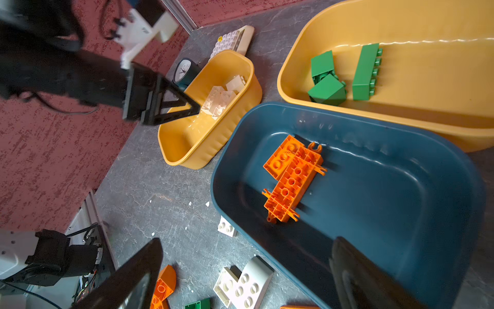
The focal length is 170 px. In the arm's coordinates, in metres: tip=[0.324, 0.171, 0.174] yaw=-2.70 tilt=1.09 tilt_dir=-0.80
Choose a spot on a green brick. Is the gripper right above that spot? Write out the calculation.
Green brick: pixel (366, 73)
Where the gripper would land: (311, 256)
Offset right in the image ≈ 0.115 m
Offset up in the image ≈ 0.192 m
Image right, in the arm's axes = (cos(yaw), sin(yaw)) = (cos(-2.70), sin(-2.70)) = (-0.904, -0.427)
Image up, in the arm's axes = (-sin(yaw), cos(yaw)) = (0.427, -0.904)
Move = offset right × image right + offset up × image up = 0.115 × (-0.904, -0.427) + 0.192 × (0.427, -0.904) = (-0.022, -0.223) m
New position = tip + move = (0.324, 0.171) + (-0.022, -0.223) = (0.302, -0.052) m
Length of the move = √((-0.022)² + (-0.223)²) = 0.224 m
Lined up (within 0.02 m)? 0.224 ≥ 0.02, so no
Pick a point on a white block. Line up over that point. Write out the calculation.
White block: pixel (225, 230)
Where the gripper would land: (311, 256)
Offset right in the image ≈ -0.123 m
Offset up in the image ≈ 0.035 m
Image right, in the arm's axes = (cos(yaw), sin(yaw)) = (cos(-2.70), sin(-2.70)) = (-0.904, -0.427)
Image up, in the arm's axes = (-sin(yaw), cos(yaw)) = (0.427, -0.904)
Move = offset right × image right + offset up × image up = -0.123 × (-0.904, -0.427) + 0.035 × (0.427, -0.904) = (0.126, 0.021) m
New position = tip + move = (0.324, 0.171) + (0.126, 0.021) = (0.450, 0.192) m
Length of the move = √(0.126² + 0.021²) = 0.128 m
Lined up before moving (within 0.02 m)? 0.128 ≥ 0.02, so no
